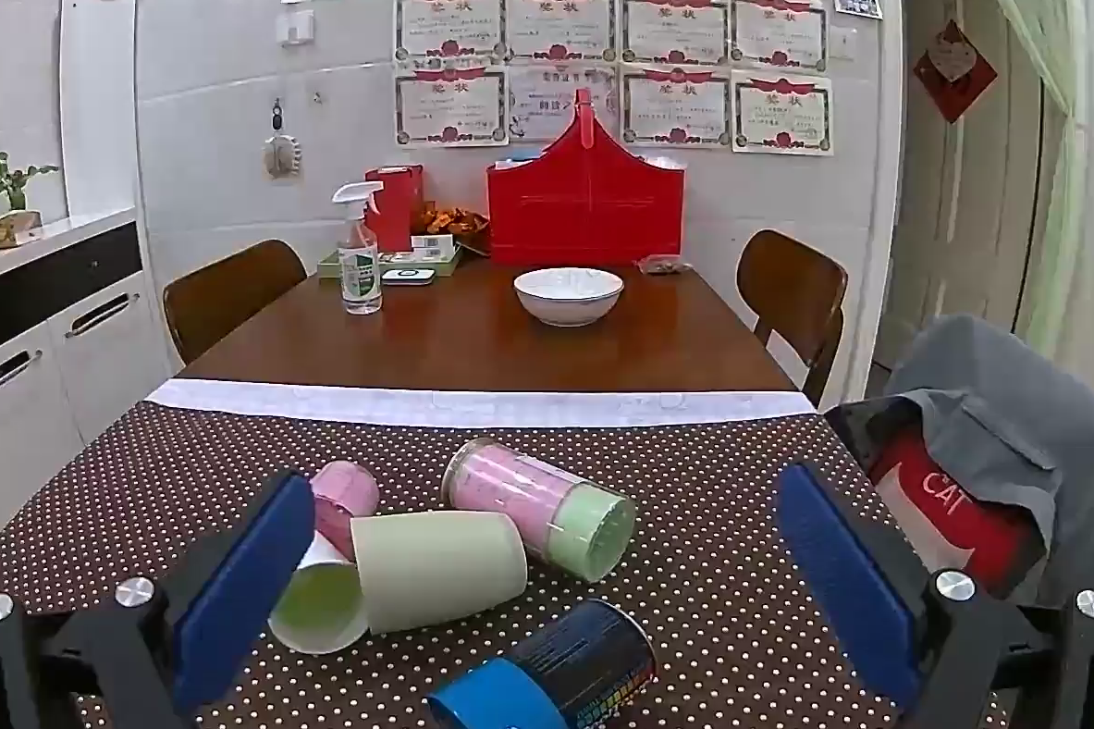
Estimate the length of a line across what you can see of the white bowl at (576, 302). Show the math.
Physical span ~ 14.9 cm
Opposite edges: (518, 296), (619, 296)
Span in pixels = 619 - 518 = 101 px
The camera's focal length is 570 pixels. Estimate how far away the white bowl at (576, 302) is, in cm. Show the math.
Depth = focal length * physical span / span in pixels = 570 * 14.9 / 101 = 84.1 cm
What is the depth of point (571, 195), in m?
1.169
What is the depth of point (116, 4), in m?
1.147
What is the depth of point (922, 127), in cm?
192.4
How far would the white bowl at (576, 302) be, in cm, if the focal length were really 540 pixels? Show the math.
Depth = focal length * physical span / span in pixels = 540 * 14.9 / 101 = 79.7 cm
